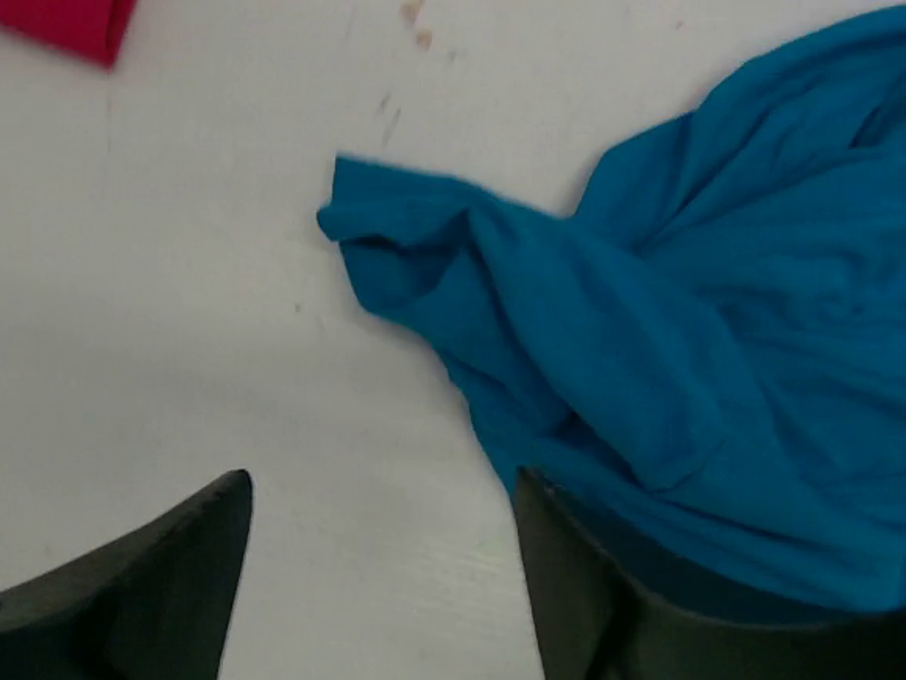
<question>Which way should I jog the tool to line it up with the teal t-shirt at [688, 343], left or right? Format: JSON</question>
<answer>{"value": "right"}</answer>
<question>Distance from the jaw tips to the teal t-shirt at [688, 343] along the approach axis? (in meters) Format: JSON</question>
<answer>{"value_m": 0.079}</answer>
